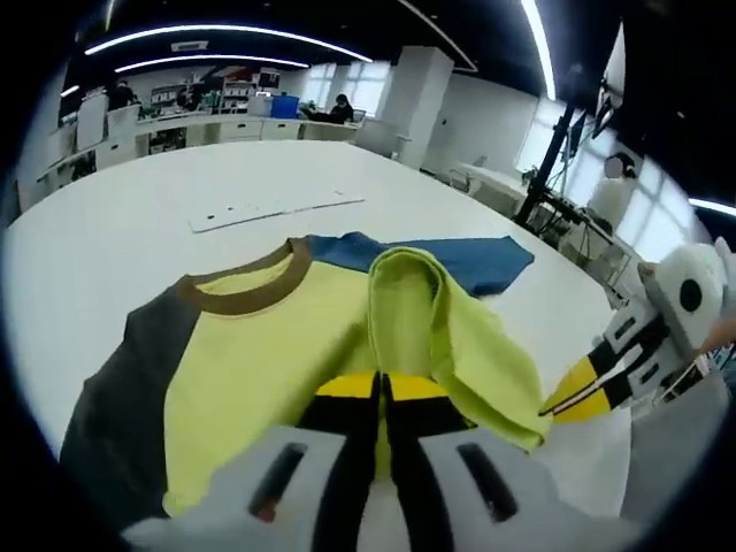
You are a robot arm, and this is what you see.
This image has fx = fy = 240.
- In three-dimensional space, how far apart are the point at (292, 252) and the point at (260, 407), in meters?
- Approximately 0.153 meters
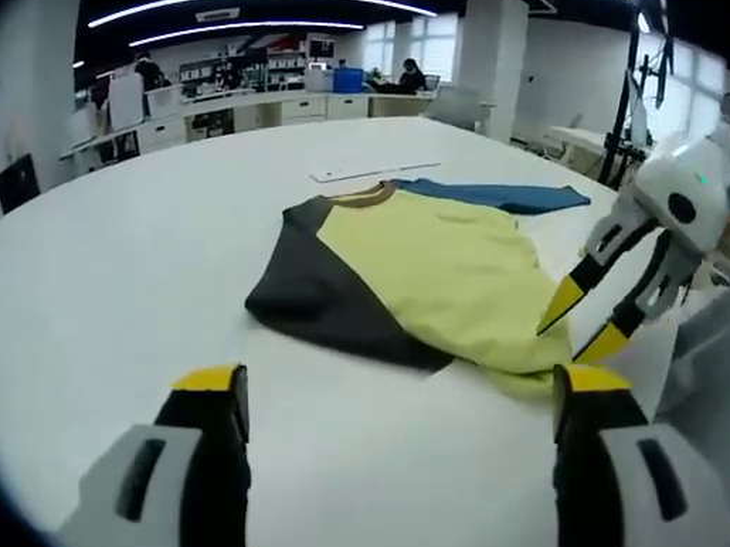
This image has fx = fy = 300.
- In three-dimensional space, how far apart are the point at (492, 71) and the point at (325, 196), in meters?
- Approximately 4.163 meters
